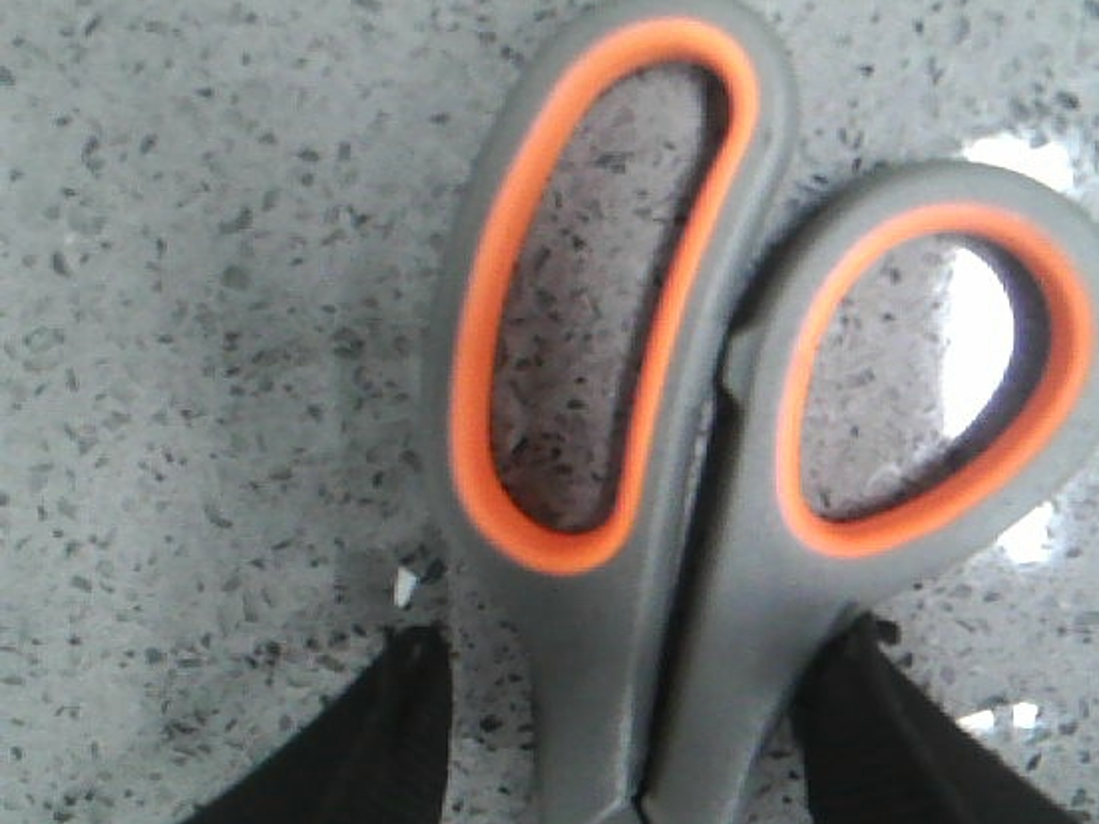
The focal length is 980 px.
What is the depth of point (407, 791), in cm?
9.4
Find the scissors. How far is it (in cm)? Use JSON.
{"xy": [727, 566], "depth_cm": 11.7}
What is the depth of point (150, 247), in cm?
12.6
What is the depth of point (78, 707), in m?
0.134
